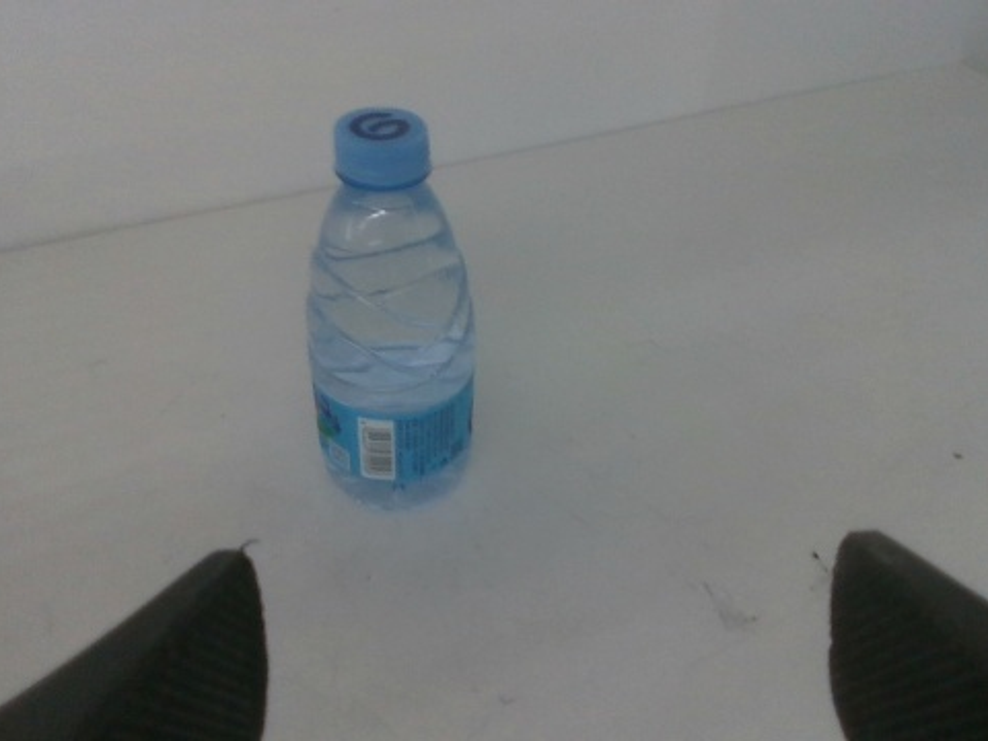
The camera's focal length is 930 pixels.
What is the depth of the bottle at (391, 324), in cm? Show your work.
Physical size ≈ 15.7 cm
Endpoints: (391, 110), (391, 507)
Apparent size = 507 − 110 = 397 px
Depth = focal length × physical size ÷ apparent size = 930 × 15.7 ÷ 397 = 36.8 cm
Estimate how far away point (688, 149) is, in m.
0.695
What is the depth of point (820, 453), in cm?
45.3
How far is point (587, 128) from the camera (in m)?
0.660
